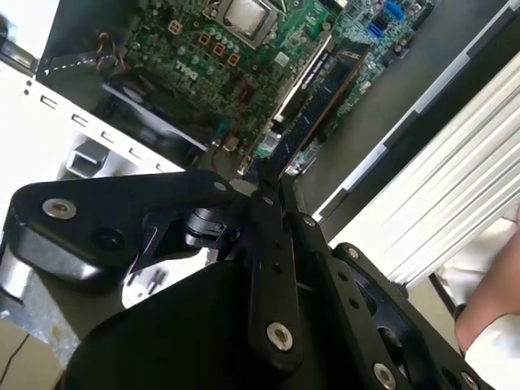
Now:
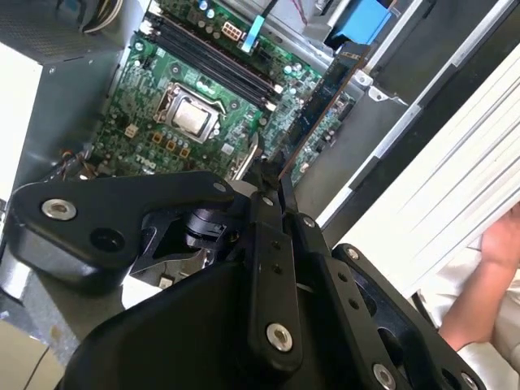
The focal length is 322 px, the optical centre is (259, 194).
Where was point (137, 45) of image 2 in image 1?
out of view
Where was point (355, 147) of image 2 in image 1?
[446, 41]
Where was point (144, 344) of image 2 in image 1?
on the gripper
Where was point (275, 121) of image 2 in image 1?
[339, 27]
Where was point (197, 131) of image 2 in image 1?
[252, 32]
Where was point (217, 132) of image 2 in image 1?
[273, 36]
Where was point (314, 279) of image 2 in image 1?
on the gripper
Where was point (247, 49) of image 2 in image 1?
out of view
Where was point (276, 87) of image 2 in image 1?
out of view
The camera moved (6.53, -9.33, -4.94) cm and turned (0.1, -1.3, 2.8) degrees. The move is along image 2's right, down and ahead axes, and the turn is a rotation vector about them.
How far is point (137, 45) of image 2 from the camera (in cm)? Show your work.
Same point in image 1: out of view, so can't triangulate
Estimated depth ≈ 34.3 cm
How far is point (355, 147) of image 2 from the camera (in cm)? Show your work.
Same point in image 1: (446, 41)
Lens distortion: small
Without the rotation = (446, 41) rotated by (-0.1, 1.3, -2.8) degrees = (448, 30)
Shift in y = 30 − 147 = -117 px
Pixels from centre = 30 − 194 = -164 px
Depth = (focal length × move down − pixels from centre × move ahead) ÷ shift = (322 × (-9.33) − (-164) × (-4.94)) ÷ (-117) = (-3004.26 − 810.16) ÷ (-117) = -3814.42 ÷ (-117) = 32.6 cm
